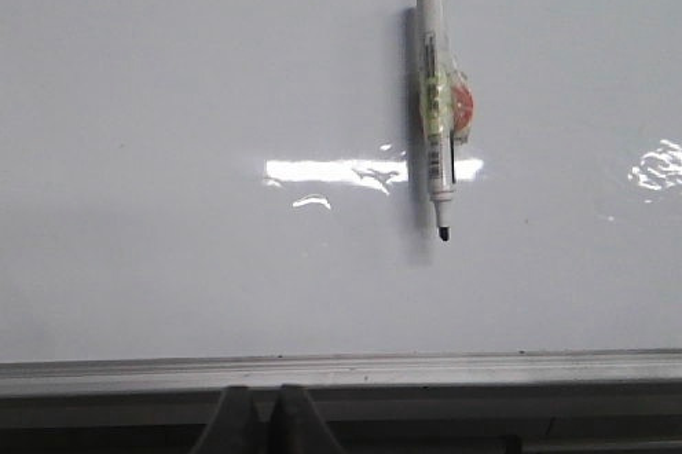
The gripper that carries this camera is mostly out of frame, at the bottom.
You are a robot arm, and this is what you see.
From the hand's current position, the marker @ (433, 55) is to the right.
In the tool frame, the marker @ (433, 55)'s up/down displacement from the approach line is 1.5 inches up.
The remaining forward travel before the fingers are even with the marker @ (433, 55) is 10.3 inches.
